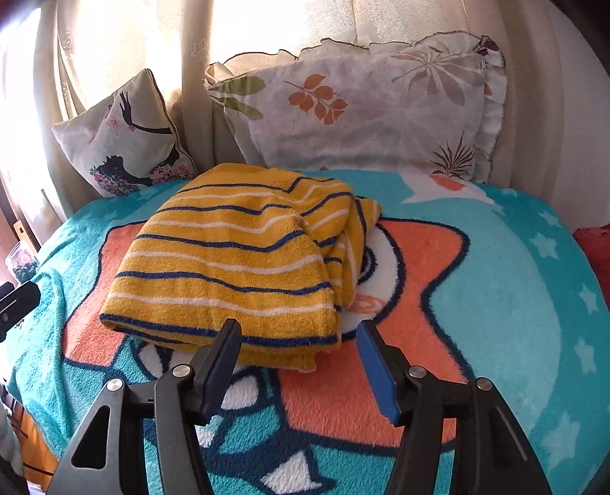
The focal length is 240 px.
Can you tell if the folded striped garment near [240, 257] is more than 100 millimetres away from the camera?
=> yep
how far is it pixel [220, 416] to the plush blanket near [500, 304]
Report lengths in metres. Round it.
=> roughly 0.25 metres
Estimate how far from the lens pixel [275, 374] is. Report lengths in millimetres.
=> roughly 154 millimetres
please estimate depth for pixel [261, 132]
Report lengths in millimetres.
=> roughly 366 millimetres
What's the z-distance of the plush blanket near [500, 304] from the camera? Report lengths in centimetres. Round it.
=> roughly 17 centimetres
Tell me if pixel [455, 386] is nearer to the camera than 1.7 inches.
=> nope
